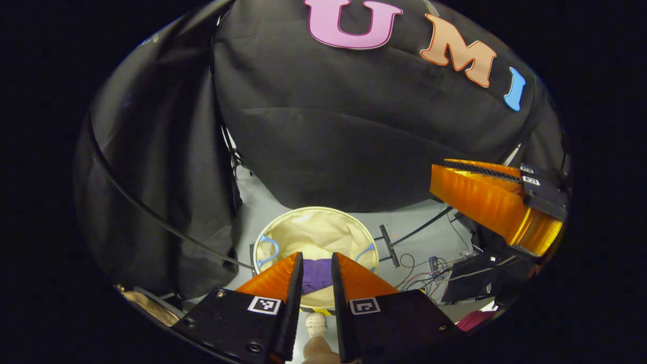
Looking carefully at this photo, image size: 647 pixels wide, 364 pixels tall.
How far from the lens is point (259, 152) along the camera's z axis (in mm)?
592

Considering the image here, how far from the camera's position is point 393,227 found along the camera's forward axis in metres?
0.845

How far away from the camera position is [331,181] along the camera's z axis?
704 millimetres

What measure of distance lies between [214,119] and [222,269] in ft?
2.303

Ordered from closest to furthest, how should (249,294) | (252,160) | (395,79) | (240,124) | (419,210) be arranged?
(249,294) → (395,79) → (240,124) → (252,160) → (419,210)

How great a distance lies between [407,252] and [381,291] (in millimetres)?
858

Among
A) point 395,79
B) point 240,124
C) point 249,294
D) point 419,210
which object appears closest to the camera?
point 249,294

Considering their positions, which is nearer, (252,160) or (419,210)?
(252,160)

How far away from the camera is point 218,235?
0.568 meters

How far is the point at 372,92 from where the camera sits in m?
0.420

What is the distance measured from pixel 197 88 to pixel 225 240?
0.653m

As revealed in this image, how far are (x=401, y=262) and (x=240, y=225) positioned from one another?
2.767ft

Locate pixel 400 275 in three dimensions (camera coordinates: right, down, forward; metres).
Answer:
(0.396, 0.541, 0.677)

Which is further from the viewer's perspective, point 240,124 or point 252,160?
point 252,160

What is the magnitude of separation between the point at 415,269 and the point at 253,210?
92.3 cm

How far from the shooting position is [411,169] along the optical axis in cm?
64.4

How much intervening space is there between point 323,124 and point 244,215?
618 millimetres

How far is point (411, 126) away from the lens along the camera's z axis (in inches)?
19.65

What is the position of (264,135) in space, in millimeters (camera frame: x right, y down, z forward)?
(-203, -180, 534)

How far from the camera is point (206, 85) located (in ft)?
1.114

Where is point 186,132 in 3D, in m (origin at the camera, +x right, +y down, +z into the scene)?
(-0.421, -0.173, 0.372)

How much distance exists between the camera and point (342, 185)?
2.384 ft

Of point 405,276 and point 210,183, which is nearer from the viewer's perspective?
point 210,183
